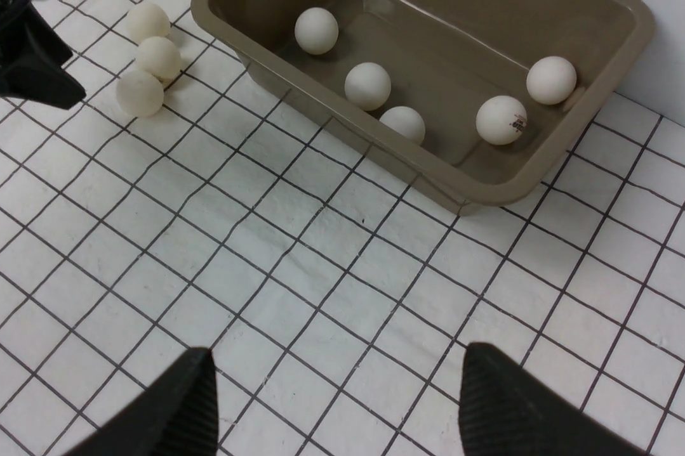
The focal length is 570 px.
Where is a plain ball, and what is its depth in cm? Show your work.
Pixel: (369, 87)
Endpoints: (348, 73), (387, 97)
Span in pixels = sqrt((387 - 348)^2 + (97 - 73)^2) = 46 px
Real span ≈ 4.0 cm
Depth = focal length * real span / span in pixels = 570 * 4.0 / 46 = 49.6 cm
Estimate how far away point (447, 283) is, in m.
0.446
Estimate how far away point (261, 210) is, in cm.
47.6
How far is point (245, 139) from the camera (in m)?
0.505
